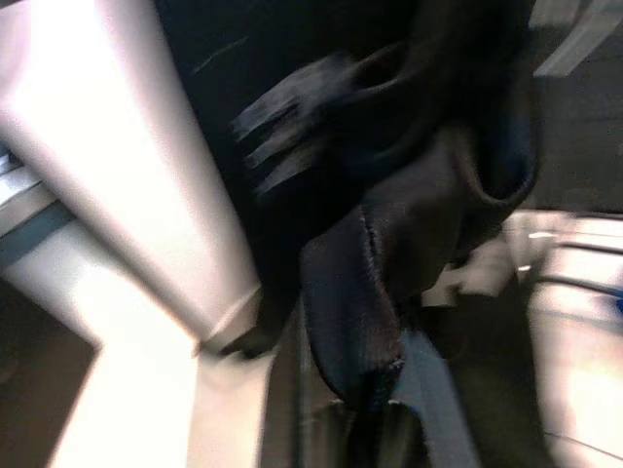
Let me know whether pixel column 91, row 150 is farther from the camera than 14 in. yes
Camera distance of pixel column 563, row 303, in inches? That's 33.7 in.
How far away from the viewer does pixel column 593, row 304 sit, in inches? Looks like 33.0 in.
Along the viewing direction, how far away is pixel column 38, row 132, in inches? Pixel column 38, row 132 sits about 33.2 in away.
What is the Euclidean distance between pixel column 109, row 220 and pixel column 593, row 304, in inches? roughly 42.5 in
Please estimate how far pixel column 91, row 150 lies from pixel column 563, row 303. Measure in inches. Roughly 43.1 in in a straight line.
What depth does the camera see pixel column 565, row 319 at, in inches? 33.3 in, roughly.
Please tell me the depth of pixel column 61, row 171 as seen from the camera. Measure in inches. 33.8 in, roughly.
